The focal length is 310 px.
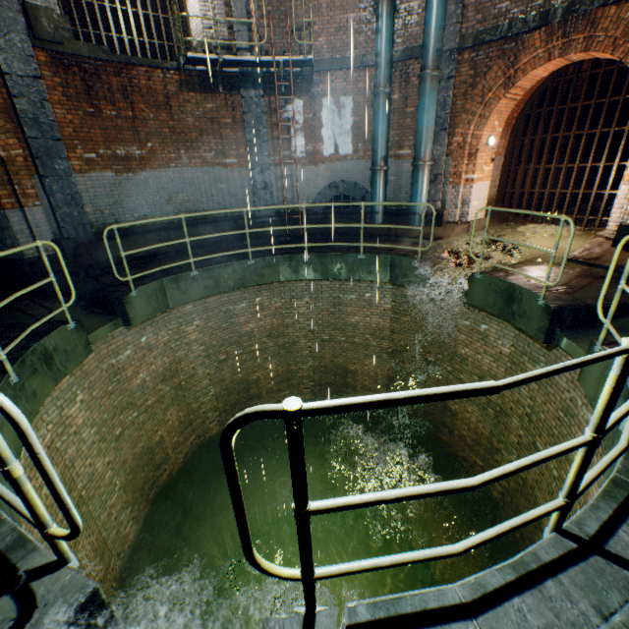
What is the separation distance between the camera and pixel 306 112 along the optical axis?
32.4ft

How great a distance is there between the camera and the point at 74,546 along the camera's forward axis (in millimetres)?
4809

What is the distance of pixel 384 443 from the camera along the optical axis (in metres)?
10.5

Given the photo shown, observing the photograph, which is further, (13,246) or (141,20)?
(141,20)

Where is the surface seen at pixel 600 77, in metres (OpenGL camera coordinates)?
(7.64, 6.33, -8.39)

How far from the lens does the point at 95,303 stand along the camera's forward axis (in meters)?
6.30

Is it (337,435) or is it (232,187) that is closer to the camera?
(232,187)

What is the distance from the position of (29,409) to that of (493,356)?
772 cm

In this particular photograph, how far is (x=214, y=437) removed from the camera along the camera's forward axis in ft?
30.5

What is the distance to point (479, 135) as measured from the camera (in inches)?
338

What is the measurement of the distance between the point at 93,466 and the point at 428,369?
760 centimetres

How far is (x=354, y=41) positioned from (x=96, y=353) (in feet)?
34.4

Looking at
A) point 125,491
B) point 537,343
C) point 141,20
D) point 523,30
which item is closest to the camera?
point 537,343

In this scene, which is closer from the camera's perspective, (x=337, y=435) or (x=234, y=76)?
(x=234, y=76)

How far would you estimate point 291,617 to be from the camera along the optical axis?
1548mm

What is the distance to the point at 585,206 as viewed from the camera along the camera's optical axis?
14.2 m

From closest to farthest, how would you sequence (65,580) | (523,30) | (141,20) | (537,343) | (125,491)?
(65,580), (537,343), (125,491), (523,30), (141,20)

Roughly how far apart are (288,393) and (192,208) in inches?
265

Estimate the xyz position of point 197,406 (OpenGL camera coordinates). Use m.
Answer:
(-3.20, -2.50, -8.56)

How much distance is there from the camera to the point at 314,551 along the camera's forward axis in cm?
1177

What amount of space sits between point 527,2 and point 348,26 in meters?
4.40

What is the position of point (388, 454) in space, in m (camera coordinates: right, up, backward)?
(2.50, -4.71, -10.58)

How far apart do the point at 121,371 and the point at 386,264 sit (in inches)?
251
